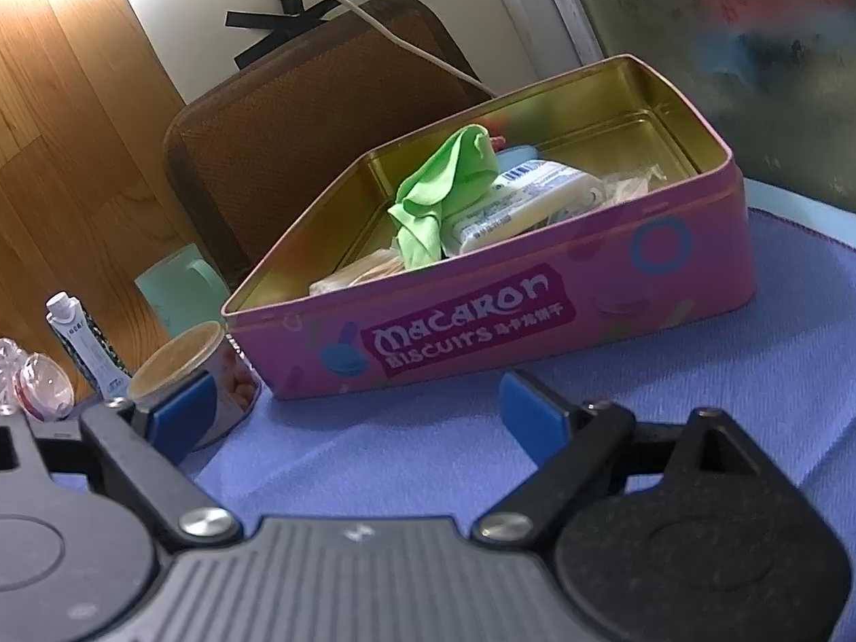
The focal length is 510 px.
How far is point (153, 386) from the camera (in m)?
0.31
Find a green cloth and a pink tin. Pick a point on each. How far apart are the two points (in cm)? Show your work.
Green cloth: pixel (439, 189), depth ~ 28.6 cm
Pink tin: pixel (507, 325), depth ~ 22.7 cm
Gap across the image ~ 7.4 cm
Depth gap = 28.6 - 22.7 = 5.9 cm
Straight-line distance = sqrt(gap across the image**2 + depth gap**2) = sqrt(7.4**2 + 5.9**2) = 9.5 cm
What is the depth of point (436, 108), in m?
0.56
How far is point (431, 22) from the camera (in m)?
0.55
